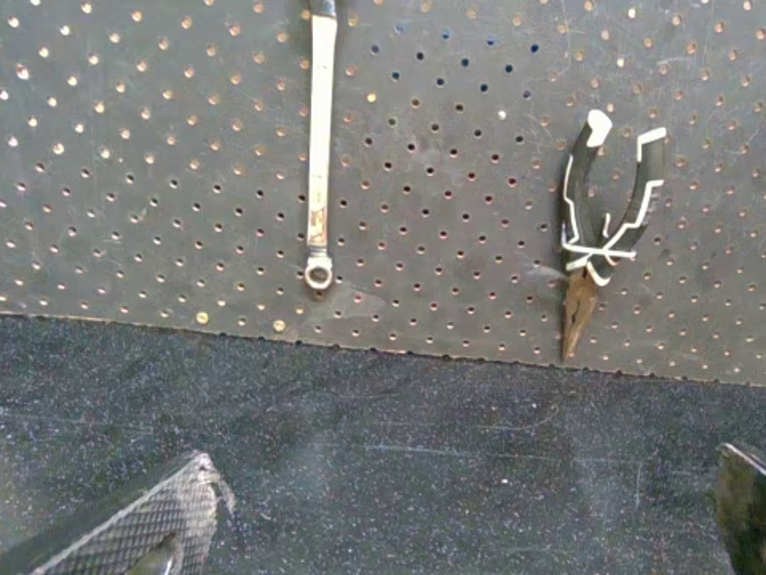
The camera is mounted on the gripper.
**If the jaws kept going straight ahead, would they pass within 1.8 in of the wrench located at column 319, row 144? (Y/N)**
N

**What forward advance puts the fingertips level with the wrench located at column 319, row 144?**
9.6 in

